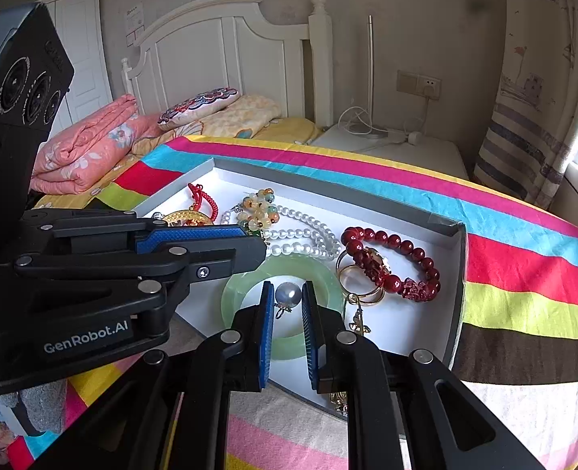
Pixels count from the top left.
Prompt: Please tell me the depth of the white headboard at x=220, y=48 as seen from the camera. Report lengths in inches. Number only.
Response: 35.7

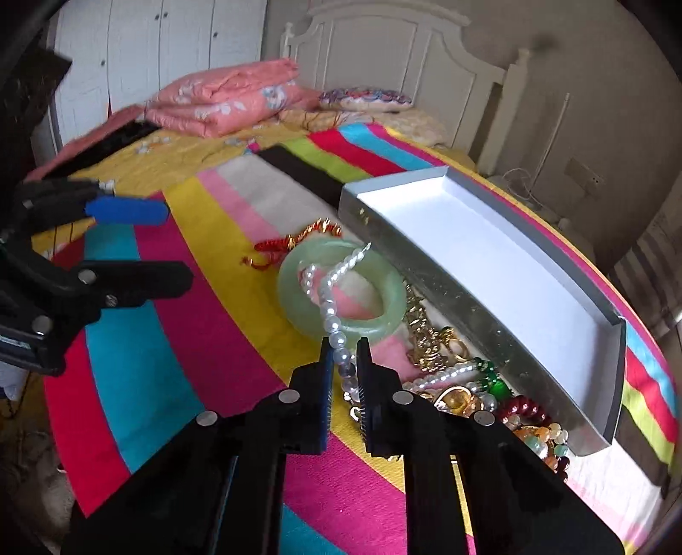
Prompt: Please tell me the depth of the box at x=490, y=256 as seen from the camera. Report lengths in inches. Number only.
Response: 8.7

